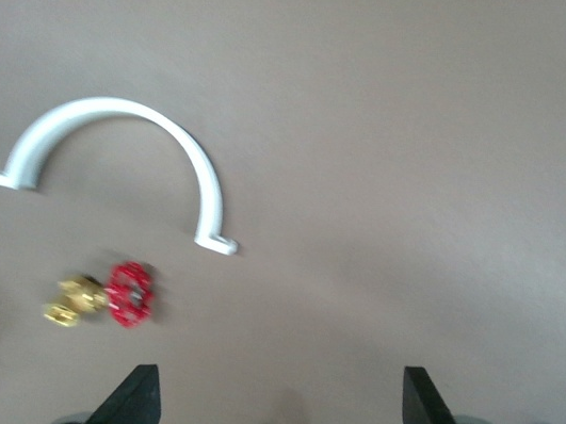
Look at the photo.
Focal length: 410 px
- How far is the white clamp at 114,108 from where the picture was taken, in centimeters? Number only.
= 33.3
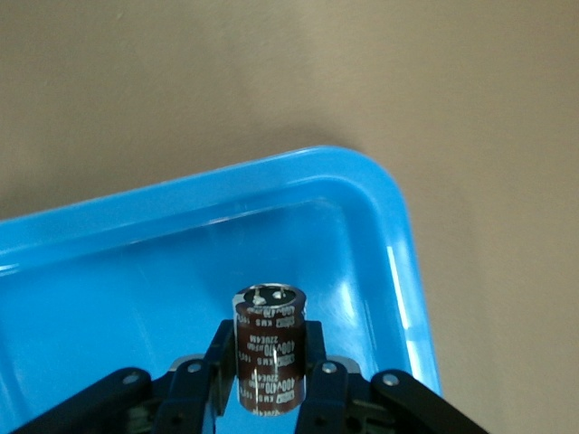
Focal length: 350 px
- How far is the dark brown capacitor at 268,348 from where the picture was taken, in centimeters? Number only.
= 13.4
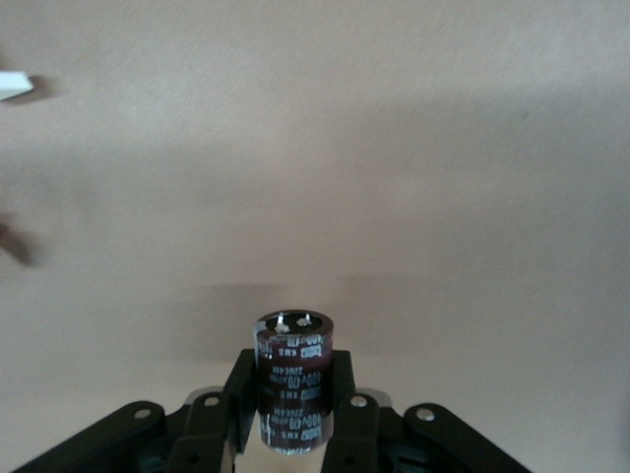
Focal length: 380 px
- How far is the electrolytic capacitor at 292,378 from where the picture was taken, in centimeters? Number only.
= 12.9
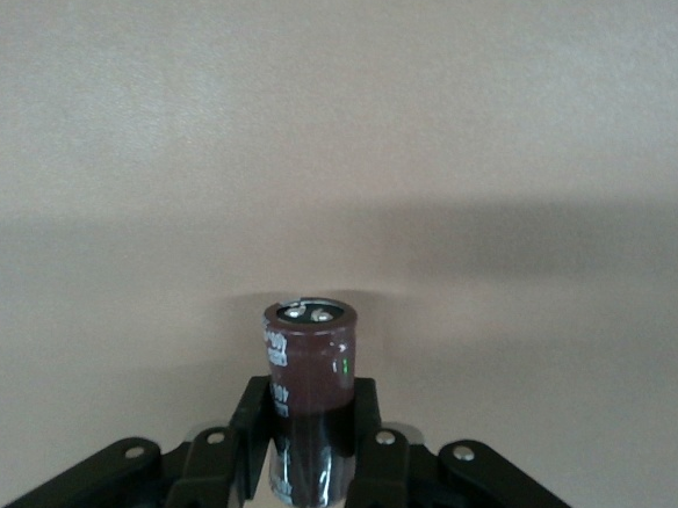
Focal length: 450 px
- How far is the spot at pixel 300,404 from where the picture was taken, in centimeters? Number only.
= 13.1
